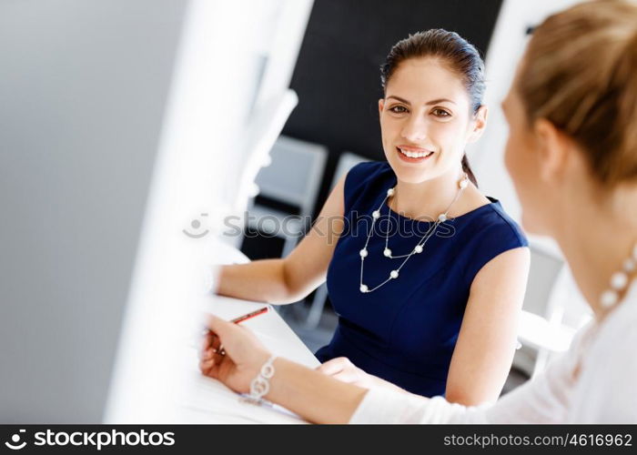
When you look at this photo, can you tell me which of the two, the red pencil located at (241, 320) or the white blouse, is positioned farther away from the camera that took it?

the red pencil

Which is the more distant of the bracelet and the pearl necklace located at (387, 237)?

the pearl necklace

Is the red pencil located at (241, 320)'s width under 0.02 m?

yes

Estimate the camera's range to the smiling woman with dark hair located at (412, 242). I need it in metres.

1.49 m

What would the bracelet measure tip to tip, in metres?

0.06 m

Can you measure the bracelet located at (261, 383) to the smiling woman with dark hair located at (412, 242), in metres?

0.44 m

